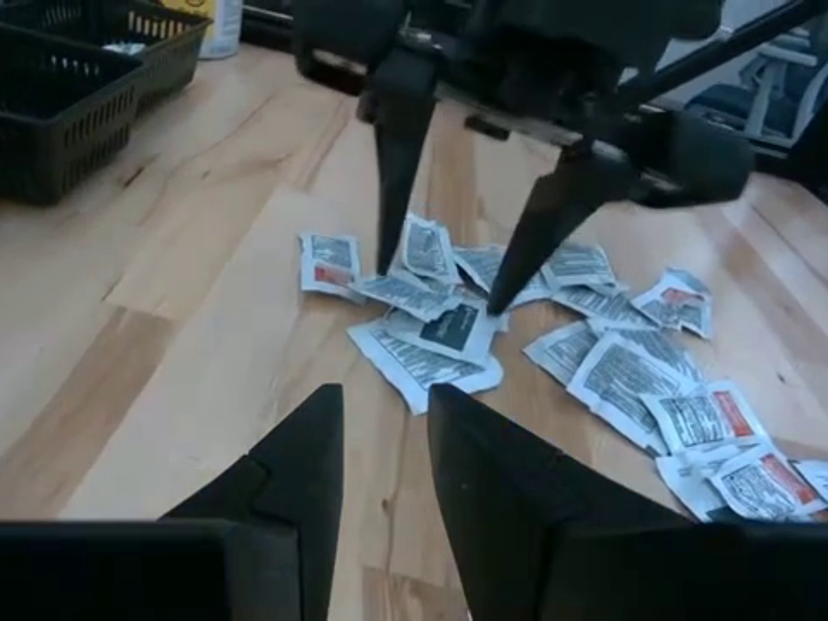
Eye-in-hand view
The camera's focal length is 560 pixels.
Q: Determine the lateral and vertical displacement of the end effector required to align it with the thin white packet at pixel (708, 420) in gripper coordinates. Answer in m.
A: right 0.15 / down 0.07
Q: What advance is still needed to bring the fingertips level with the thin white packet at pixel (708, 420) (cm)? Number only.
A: 12
